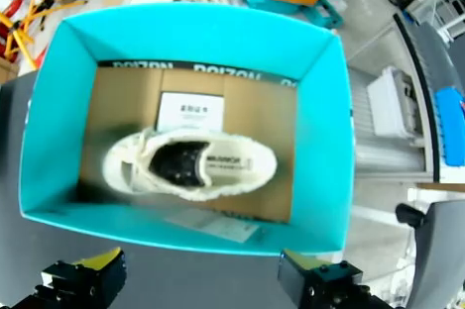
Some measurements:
Operator: If you swept your eyes up from the bottom edge of the picture, which of the shoe or the teal shoebox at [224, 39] would you come to first?
Robot: the shoe
Operator: After a quarter turn clockwise of the image, which of the shoe or the teal shoebox lies closer to the left edge?
Robot: the shoe
